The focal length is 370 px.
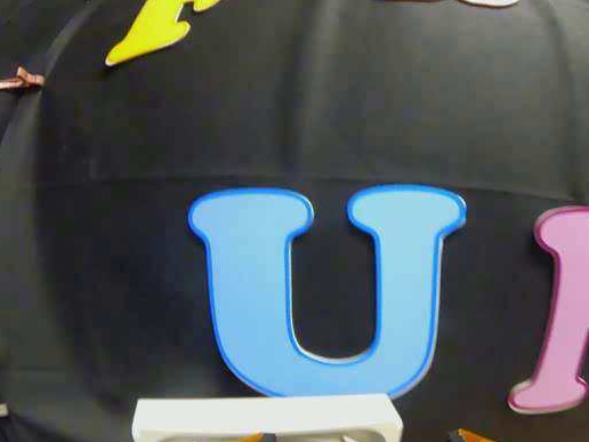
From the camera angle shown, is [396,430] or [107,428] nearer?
[396,430]

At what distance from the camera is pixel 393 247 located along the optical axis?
1.256 ft

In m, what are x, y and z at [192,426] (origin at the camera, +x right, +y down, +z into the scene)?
(-0.086, 0.169, 0.228)

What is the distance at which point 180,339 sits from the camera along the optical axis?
472 mm

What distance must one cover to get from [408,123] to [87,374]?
2.246ft

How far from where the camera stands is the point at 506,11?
36.5 cm

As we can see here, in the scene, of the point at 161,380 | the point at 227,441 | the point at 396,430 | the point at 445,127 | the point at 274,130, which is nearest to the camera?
the point at 227,441

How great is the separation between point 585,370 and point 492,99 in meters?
0.40

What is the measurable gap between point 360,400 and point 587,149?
402mm

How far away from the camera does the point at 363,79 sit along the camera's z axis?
0.41 meters

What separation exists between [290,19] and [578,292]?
0.55m

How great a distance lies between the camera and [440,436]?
369 mm

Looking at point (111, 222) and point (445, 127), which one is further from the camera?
point (111, 222)

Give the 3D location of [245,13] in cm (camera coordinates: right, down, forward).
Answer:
(-9.2, -36.6, 48.0)

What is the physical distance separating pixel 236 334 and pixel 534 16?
0.63m

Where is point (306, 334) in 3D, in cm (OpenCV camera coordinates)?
(1.1, 15.1, 41.3)

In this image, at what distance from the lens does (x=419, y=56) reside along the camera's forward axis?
39.4cm

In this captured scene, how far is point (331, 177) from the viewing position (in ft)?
1.34

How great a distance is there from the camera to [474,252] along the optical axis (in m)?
0.36

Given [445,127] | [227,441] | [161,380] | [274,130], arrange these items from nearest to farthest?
1. [227,441]
2. [445,127]
3. [274,130]
4. [161,380]

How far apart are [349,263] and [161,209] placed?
264 mm

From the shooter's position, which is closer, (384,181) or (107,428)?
(384,181)

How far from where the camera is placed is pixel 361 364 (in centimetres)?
39.0
